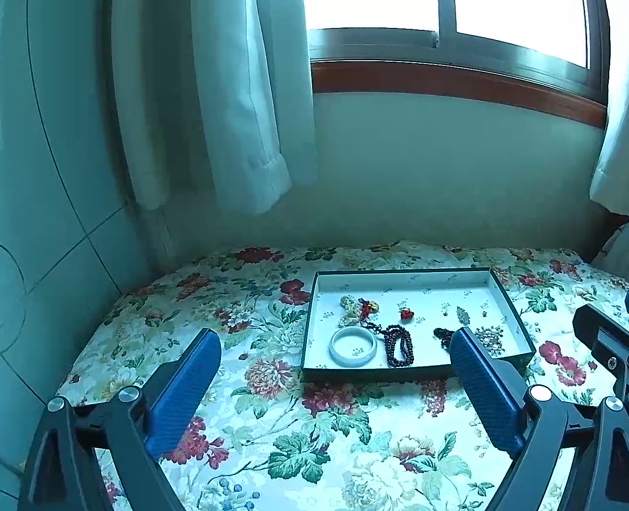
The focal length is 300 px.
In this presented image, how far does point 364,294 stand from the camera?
51.6cm

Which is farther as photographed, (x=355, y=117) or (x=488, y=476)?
(x=355, y=117)

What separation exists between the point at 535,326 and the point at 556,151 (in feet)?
1.600

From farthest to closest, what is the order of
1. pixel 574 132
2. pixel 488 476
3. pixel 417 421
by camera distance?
pixel 574 132 → pixel 417 421 → pixel 488 476

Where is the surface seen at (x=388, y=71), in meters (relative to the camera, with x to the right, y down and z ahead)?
(0.148, -0.385, 0.519)

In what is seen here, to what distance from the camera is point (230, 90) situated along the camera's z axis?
0.397 meters

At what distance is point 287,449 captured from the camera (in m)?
0.293

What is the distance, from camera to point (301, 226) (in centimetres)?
72.9

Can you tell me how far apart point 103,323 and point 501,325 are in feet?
2.440

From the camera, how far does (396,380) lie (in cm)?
35.5

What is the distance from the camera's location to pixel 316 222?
2.365 ft

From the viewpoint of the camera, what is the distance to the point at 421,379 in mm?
352

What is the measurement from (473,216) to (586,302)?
0.361 meters

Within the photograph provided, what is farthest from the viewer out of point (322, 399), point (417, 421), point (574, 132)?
point (574, 132)

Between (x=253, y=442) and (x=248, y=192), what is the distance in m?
0.379

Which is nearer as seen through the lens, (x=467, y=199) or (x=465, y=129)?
(x=465, y=129)

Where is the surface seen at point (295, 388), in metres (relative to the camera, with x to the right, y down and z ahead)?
(-0.027, 0.177, 0.368)

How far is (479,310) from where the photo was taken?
44.5 centimetres

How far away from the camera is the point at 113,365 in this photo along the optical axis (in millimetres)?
398

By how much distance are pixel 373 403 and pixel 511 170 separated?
0.626 m

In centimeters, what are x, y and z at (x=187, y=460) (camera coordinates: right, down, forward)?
(-16.1, 24.9, 27.5)

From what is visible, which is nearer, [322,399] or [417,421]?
[417,421]

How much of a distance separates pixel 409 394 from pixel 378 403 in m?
0.043
